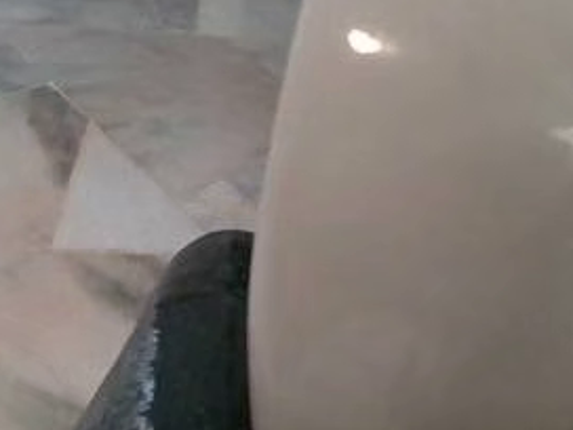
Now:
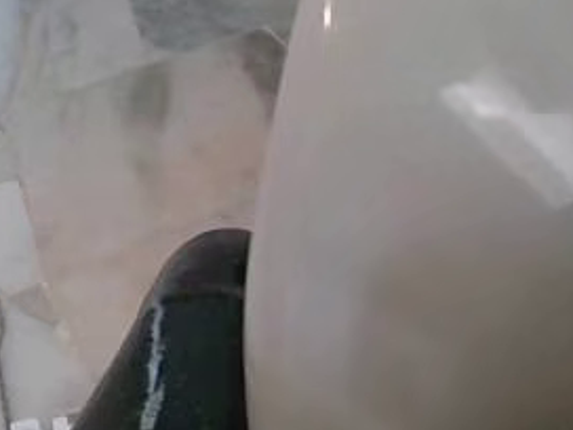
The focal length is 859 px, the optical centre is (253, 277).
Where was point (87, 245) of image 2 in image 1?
out of view
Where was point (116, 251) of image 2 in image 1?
out of view
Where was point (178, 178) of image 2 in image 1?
out of view
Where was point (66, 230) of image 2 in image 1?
out of view
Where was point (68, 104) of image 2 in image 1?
out of view
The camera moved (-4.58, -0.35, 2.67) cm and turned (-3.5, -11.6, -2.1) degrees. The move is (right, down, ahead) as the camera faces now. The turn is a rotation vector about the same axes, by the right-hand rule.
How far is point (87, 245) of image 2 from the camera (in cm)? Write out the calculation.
In image 1: out of view, so can't triangulate
Depth by eye ≈ 103.2 cm
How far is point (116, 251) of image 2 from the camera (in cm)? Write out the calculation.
In image 1: out of view, so can't triangulate
Depth by eye ≈ 102.4 cm
